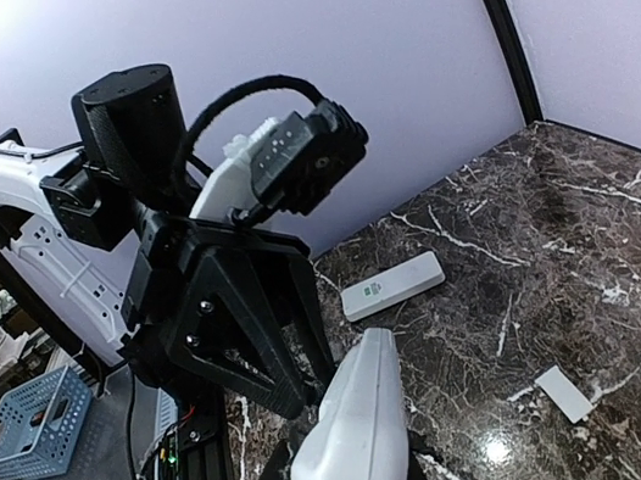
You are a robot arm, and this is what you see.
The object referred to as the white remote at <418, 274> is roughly 5.3 inches long.
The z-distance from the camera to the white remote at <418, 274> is 20.7 inches.
